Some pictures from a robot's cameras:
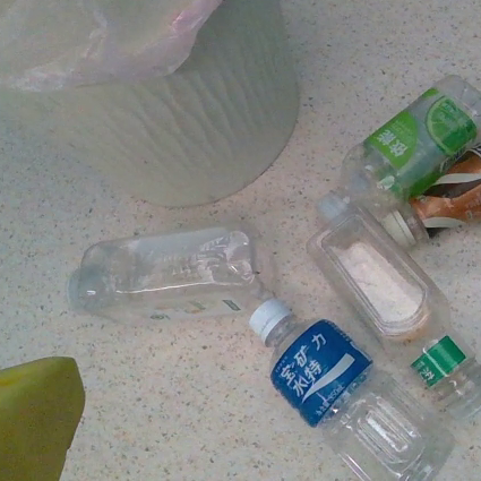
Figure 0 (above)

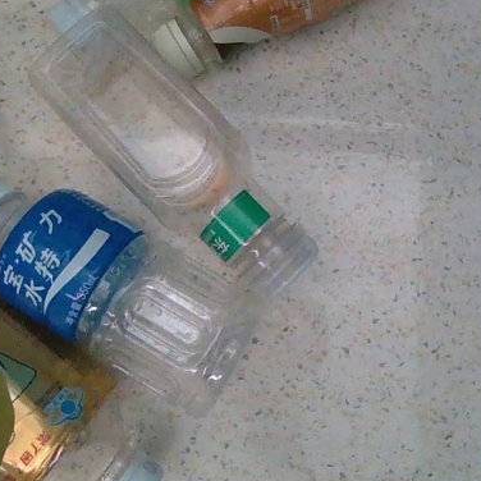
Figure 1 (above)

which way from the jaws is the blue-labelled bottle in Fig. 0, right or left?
right
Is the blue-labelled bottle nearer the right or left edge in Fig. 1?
left
